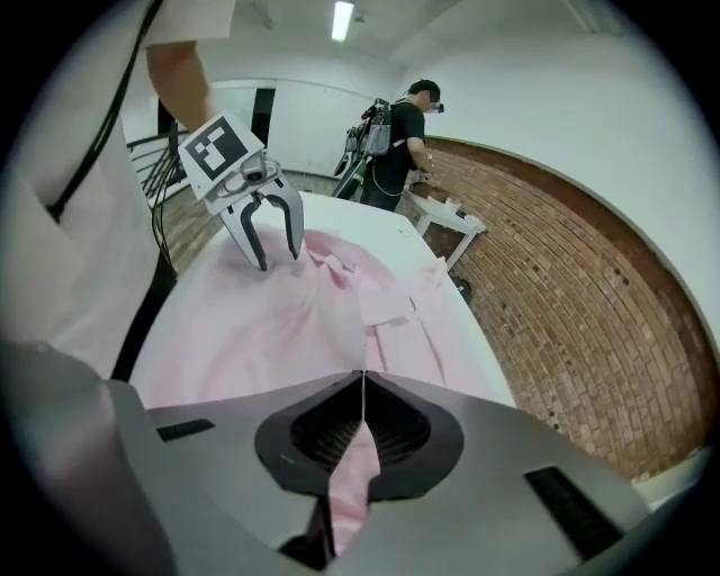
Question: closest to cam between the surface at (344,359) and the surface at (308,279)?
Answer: The surface at (344,359).

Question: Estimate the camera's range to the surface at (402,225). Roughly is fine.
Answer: Approximately 64 cm.

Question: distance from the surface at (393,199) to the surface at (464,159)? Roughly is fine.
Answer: Approximately 97 cm.

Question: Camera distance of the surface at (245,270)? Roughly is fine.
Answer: Approximately 25 cm.

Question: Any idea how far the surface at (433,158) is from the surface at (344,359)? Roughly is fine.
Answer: Approximately 252 cm.

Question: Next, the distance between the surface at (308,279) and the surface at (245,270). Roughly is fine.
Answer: Approximately 11 cm.

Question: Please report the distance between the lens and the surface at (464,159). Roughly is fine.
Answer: Approximately 132 cm.

